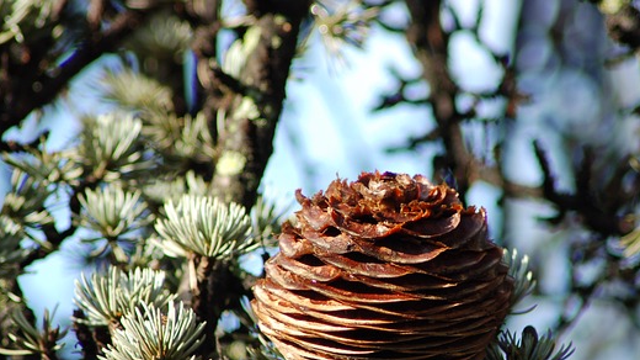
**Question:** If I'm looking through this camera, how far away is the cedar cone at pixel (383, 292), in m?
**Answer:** Depth: 0.294 metres.

